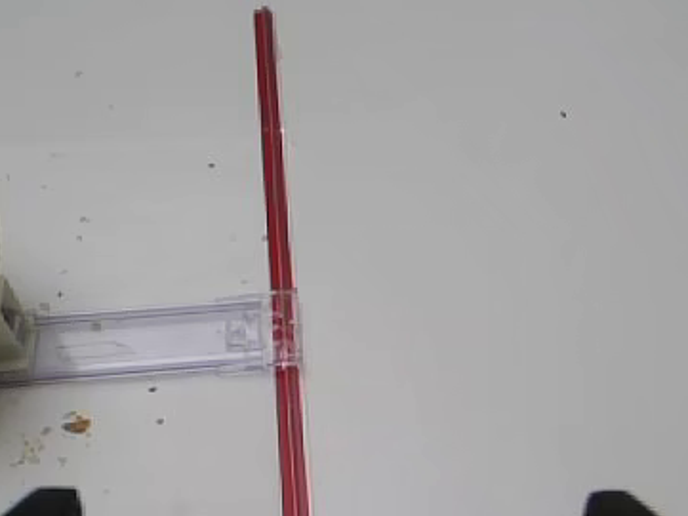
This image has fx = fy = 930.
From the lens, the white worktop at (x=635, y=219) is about 0.397 m away.
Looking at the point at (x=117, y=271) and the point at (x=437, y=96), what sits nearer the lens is the point at (x=117, y=271).
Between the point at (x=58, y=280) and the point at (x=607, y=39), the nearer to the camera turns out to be the point at (x=58, y=280).
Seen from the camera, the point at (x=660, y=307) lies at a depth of 0.369 m.
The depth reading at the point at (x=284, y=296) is 0.368 m.
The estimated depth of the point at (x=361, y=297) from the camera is 0.370 m.
